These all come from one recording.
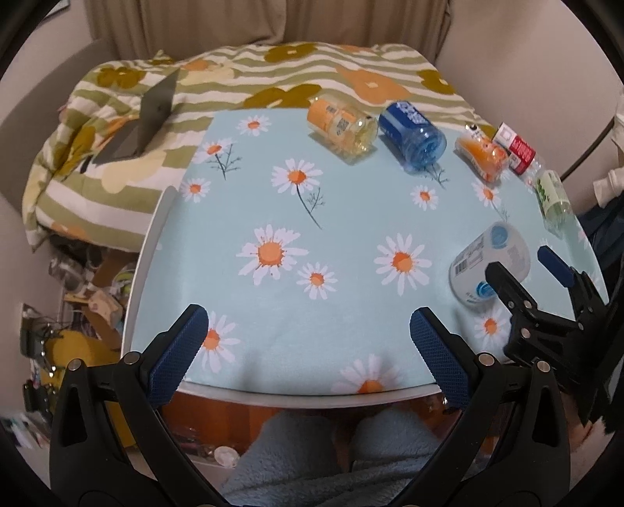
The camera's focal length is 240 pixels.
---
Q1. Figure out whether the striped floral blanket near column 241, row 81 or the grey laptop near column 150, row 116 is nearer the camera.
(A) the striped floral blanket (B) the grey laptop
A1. B

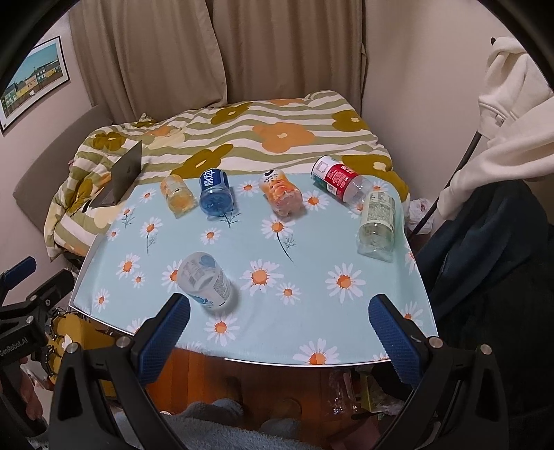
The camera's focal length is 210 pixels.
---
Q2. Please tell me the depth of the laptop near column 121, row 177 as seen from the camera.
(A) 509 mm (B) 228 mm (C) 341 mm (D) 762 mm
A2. D

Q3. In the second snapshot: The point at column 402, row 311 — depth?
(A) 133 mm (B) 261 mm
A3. B

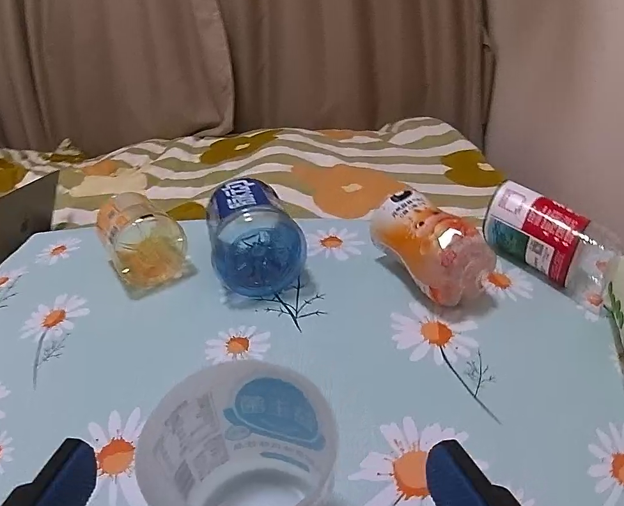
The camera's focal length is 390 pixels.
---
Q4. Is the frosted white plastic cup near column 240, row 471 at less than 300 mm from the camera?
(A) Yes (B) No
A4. A

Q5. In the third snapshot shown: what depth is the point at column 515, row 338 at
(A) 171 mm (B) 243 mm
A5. B

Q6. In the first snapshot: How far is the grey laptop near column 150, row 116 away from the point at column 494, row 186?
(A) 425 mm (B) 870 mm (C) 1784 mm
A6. B

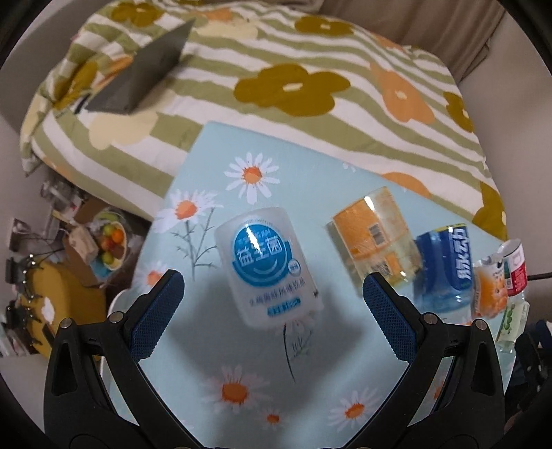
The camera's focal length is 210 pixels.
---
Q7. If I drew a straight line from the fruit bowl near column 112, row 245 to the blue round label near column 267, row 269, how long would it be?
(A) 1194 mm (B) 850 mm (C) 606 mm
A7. B

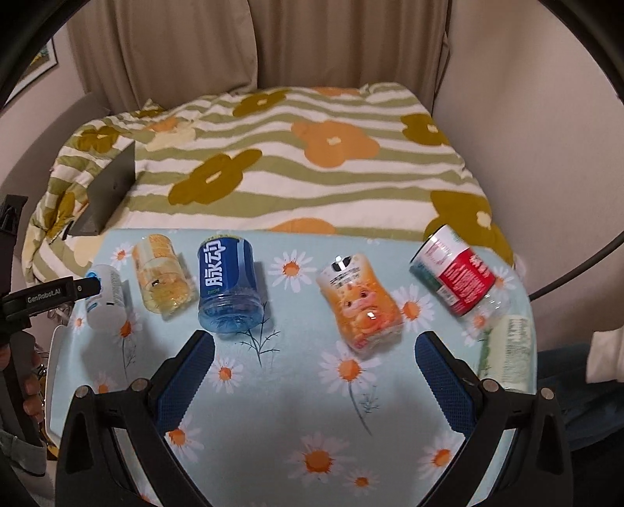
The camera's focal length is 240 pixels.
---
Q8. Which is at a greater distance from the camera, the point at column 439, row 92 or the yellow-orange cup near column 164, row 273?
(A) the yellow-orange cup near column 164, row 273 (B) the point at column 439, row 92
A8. B

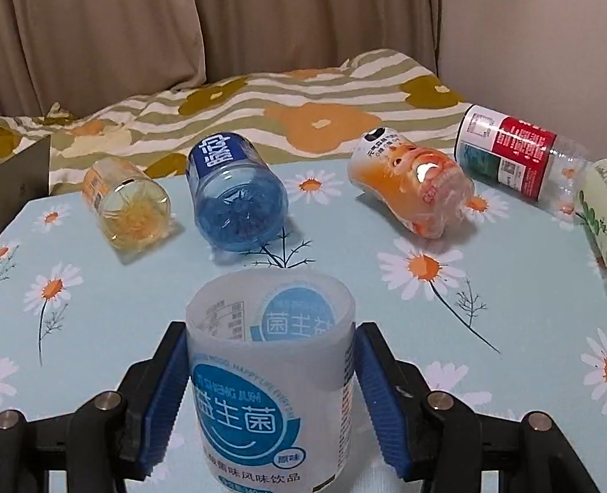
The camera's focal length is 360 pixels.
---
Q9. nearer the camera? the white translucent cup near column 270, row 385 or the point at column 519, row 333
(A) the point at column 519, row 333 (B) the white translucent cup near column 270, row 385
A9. B

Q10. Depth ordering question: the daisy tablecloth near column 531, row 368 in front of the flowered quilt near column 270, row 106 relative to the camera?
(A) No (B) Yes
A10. B

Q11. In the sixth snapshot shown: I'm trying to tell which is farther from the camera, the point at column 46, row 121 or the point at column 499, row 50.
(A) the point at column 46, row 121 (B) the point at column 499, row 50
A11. A

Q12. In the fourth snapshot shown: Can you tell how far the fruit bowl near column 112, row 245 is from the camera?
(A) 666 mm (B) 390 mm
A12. A

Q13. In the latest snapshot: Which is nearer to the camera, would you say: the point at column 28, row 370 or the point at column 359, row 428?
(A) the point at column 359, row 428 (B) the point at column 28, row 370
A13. A

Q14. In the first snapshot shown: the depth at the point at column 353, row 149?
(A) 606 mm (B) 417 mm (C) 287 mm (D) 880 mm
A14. C

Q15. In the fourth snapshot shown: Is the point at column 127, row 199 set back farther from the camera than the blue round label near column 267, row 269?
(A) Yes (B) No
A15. A

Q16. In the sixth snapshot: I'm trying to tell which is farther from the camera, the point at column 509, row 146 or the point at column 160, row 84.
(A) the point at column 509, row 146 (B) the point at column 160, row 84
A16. B

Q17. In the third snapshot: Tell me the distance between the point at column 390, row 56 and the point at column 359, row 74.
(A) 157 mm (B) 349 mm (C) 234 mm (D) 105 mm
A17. A

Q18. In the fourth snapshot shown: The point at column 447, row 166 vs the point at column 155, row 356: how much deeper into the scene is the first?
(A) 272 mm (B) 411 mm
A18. A

